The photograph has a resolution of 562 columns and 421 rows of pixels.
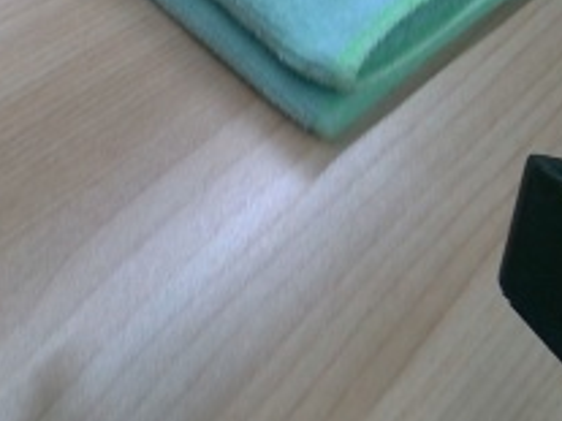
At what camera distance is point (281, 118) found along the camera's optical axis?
6.74 inches

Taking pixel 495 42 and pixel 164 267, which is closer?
pixel 164 267

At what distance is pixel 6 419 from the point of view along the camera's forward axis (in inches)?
4.91

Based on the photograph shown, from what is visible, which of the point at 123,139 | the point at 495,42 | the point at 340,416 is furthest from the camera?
the point at 495,42

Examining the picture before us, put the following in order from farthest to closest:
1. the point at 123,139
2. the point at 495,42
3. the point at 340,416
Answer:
the point at 495,42 > the point at 123,139 > the point at 340,416

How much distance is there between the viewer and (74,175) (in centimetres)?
15.3

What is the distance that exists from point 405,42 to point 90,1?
3.86 inches

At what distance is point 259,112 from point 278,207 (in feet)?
0.100

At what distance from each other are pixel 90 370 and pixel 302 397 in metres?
0.049

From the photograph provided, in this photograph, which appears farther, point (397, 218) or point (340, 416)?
point (397, 218)

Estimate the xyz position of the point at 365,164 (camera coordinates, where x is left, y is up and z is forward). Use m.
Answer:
(-0.022, 0.013, 0.168)

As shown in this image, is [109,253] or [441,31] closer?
[109,253]

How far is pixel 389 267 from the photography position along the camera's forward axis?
156 mm

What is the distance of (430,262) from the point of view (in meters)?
0.158

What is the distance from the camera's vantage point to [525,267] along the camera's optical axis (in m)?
0.097

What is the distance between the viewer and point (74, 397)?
0.129 meters

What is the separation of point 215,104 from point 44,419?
95 mm

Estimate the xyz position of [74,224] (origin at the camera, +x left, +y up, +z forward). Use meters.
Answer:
(0.054, -0.004, 0.147)

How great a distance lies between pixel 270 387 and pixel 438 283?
0.164ft

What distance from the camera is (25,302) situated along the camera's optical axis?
0.136 metres

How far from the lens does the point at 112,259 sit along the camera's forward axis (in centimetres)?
14.5

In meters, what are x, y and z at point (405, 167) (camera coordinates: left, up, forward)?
(-0.033, 0.012, 0.170)

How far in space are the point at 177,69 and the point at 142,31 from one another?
0.75 inches
